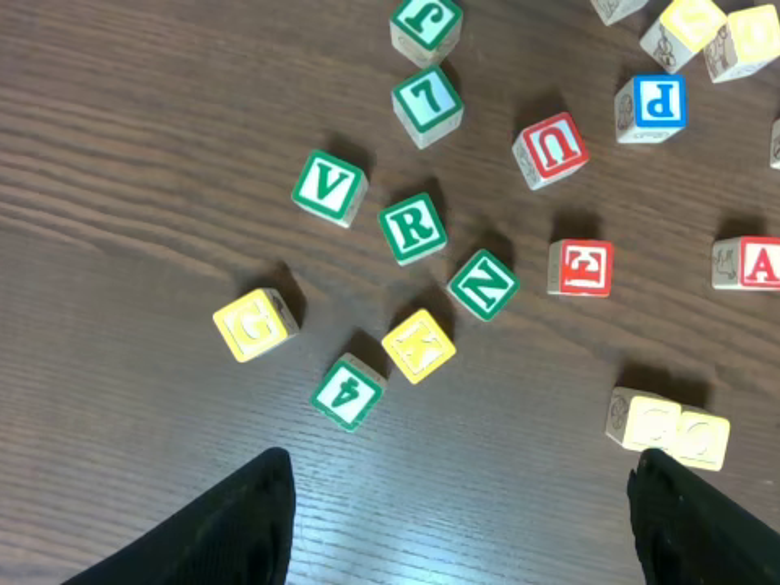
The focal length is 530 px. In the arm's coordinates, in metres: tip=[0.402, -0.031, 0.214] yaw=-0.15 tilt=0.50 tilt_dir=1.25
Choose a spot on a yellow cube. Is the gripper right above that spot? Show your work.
Yellow cube: at (702, 439)
Going straight down, the gripper lands at: (423, 368)
Offset right in the image ≈ 0.157 m
Offset up in the image ≈ -0.041 m
Image right, in the arm's axes = (cos(yaw), sin(yaw)) = (cos(-0.15), sin(-0.15)) = (0.989, -0.149)
Image up, in the arm's axes = (-sin(yaw), cos(yaw)) = (0.149, 0.989)
Move = offset right · image right + offset up · image up = 0.157 · (0.989, -0.149) + (-0.041) · (0.149, 0.989) = (0.149, -0.064) m
New position = tip + move = (0.402, -0.031) + (0.149, -0.064) = (0.551, -0.095) m
Length of the move = √(0.149² + (-0.064)²) = 0.162 m
Lined up (within 0.02 m)? 0.162 ≥ 0.02, so no
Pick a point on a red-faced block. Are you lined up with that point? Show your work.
Red-faced block: at (579, 257)
Going straight down, the gripper lands at: (423, 368)
Offset right in the image ≈ 0.085 m
Offset up in the image ≈ 0.061 m
Image right, in the arm's axes = (cos(yaw), sin(yaw)) = (cos(-0.15), sin(-0.15)) = (0.989, -0.149)
Image up, in the arm's axes = (-sin(yaw), cos(yaw)) = (0.149, 0.989)
Move = offset right · image right + offset up · image up = 0.085 · (0.989, -0.149) + 0.061 · (0.149, 0.989) = (0.093, 0.048) m
New position = tip + move = (0.402, -0.031) + (0.093, 0.048) = (0.495, 0.017) m
Length of the move = √(0.093² + 0.048²) = 0.105 m
Lined up (within 0.02 m)? 0.105 ≥ 0.02, so no
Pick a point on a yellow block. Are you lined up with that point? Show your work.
Yellow block: at (756, 33)
Going straight down, the gripper lands at: (423, 368)
Offset right in the image ≈ 0.189 m
Offset up in the image ≈ 0.191 m
Image right, in the arm's axes = (cos(yaw), sin(yaw)) = (cos(-0.15), sin(-0.15)) = (0.989, -0.149)
Image up, in the arm's axes = (-sin(yaw), cos(yaw)) = (0.149, 0.989)
Move = offset right · image right + offset up · image up = 0.189 · (0.989, -0.149) + 0.191 · (0.149, 0.989) = (0.215, 0.161) m
New position = tip + move = (0.402, -0.031) + (0.215, 0.161) = (0.617, 0.130) m
Length of the move = √(0.215² + 0.161²) = 0.269 m
Lined up (within 0.02 m)? 0.269 ≥ 0.02, so no
